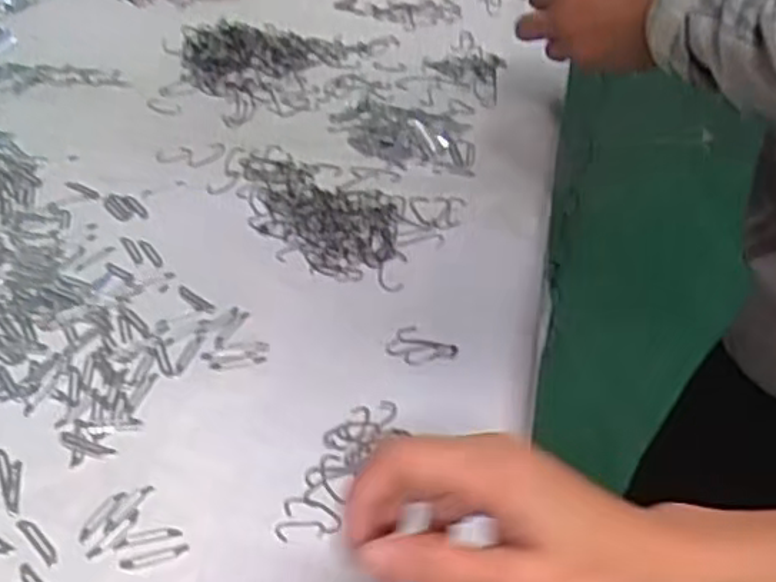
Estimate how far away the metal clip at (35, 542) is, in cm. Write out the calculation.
Opposite edges: (22, 519), (56, 563)
Real size ≈ 2.8 cm
Size in the image = √((56 - 22)² + (563 - 519)²) = 56 px
Focal length ≈ 820 px
Depth = focal length × real size / size in the image = 820 × 2.8 / 56 = 41.0 cm
